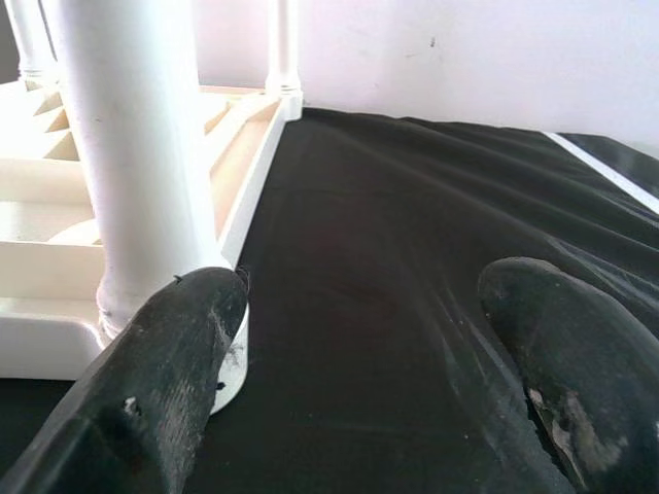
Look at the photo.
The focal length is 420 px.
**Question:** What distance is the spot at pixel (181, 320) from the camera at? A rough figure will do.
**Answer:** It's 7 cm away.

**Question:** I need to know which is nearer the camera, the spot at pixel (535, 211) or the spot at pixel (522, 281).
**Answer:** I'd say the spot at pixel (522, 281).

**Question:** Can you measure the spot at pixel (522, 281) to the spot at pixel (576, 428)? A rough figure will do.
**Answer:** Straight line: 3 cm.

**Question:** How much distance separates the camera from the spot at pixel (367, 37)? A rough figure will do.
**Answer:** I'd estimate 57 cm.

